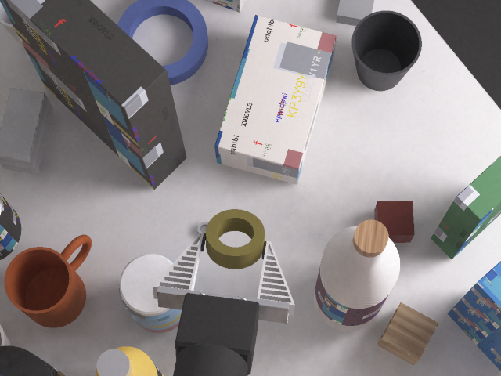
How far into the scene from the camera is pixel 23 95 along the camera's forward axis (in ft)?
4.238

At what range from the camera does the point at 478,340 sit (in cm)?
123.9

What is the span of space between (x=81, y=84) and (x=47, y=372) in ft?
0.952

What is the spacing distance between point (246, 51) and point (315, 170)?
0.522 ft

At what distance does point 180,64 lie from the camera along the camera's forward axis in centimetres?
133.1

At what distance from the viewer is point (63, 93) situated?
1281mm

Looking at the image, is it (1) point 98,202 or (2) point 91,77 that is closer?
(2) point 91,77

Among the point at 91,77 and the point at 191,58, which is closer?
the point at 91,77

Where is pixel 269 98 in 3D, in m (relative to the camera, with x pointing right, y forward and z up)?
(0.022, 1.275, 0.100)

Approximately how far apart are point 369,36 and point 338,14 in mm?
52

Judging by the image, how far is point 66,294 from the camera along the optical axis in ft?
3.886

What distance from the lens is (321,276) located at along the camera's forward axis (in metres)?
1.123

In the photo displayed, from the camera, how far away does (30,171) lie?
131.7 centimetres

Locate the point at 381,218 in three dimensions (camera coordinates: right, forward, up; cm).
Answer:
(14.6, 126.2, -3.4)

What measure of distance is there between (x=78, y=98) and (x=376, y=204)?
0.350 meters

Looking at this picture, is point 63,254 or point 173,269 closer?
point 173,269

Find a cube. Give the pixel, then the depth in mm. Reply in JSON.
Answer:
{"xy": [396, 219], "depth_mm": 1262}

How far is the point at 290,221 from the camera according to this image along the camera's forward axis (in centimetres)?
130.3
